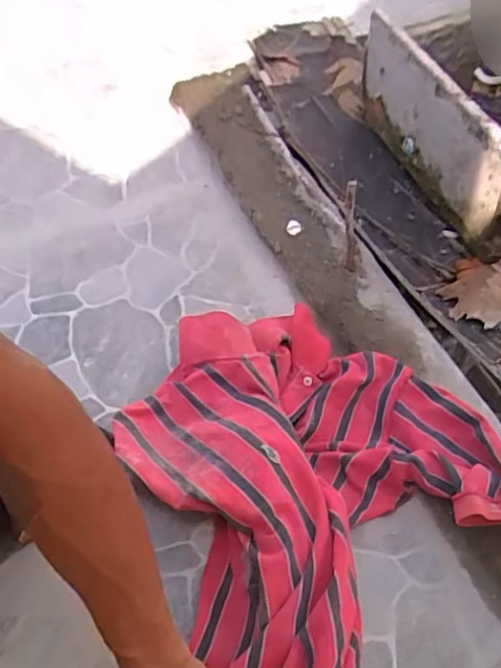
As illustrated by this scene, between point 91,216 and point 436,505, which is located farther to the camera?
point 91,216

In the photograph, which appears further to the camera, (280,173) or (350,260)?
(280,173)

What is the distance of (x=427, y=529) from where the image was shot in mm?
568

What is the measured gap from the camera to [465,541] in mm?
546

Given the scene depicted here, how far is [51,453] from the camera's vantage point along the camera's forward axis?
0.308 meters

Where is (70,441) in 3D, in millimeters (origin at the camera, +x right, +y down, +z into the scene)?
(-99, 62, 315)

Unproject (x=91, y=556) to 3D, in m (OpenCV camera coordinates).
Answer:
(-0.104, 0.143, 0.342)

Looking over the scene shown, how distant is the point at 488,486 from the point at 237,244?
1.663ft

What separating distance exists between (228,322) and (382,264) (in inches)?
10.48

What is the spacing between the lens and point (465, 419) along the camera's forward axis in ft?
1.998

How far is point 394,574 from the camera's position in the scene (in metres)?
0.540

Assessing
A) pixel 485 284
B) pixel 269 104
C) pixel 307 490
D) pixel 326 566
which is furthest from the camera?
pixel 269 104

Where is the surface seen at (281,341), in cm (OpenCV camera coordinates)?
(4.0, 1.5, 72.2)

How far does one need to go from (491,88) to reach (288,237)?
43.2 centimetres

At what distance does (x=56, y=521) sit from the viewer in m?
0.326

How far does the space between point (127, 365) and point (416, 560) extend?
0.434 m

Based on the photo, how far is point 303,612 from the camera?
1.554ft

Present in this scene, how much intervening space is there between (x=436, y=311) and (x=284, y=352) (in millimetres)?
230

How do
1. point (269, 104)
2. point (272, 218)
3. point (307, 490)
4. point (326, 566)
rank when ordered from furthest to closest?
point (269, 104) > point (272, 218) > point (307, 490) > point (326, 566)

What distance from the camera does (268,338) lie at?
0.729 metres

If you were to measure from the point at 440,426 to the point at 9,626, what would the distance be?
0.521m

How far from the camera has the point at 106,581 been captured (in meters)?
0.354
